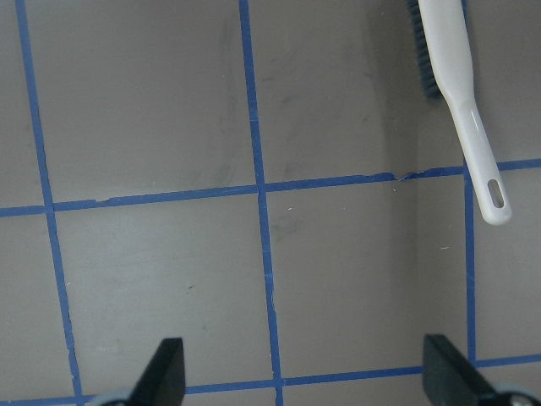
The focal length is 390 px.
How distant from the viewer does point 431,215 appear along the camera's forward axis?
1.501 feet

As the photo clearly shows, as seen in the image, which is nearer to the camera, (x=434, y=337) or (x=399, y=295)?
(x=434, y=337)

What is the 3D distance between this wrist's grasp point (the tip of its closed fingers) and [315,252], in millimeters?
305

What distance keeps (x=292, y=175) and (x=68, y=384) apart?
0.377 meters

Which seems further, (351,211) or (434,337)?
(351,211)

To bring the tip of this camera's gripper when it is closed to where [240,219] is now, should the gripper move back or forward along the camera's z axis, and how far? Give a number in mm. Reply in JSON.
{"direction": "forward", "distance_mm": 297}

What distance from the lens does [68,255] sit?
460mm

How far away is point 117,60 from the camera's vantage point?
433 mm

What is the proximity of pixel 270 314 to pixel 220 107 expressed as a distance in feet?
0.820

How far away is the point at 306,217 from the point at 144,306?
0.222 m

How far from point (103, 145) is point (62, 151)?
0.158 ft

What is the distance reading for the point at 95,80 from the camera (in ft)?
1.428

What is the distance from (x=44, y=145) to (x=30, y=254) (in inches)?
5.07

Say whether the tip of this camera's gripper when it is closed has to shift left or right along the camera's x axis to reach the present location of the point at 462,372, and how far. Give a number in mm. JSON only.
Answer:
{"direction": "right", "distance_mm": 45}

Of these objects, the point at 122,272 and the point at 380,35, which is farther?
the point at 122,272

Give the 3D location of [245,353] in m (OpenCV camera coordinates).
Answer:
(-0.036, 0.186, 0.477)

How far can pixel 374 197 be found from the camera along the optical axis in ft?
1.491

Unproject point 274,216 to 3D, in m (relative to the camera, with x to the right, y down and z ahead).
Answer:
(-0.001, 0.018, 0.456)

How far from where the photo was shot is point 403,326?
0.474 m

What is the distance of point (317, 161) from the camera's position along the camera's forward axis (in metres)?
0.449

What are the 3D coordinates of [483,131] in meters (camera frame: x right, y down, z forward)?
(0.202, -0.067, 0.380)

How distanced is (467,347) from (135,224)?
1.400ft

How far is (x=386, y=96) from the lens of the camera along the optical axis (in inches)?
17.33

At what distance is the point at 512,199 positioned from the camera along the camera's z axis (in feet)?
1.496

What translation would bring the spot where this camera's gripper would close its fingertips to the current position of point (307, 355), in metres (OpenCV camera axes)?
(0.028, 0.130, 0.318)

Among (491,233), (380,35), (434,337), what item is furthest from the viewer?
(491,233)

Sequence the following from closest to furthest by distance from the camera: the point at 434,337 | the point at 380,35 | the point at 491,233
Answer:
the point at 434,337 < the point at 380,35 < the point at 491,233
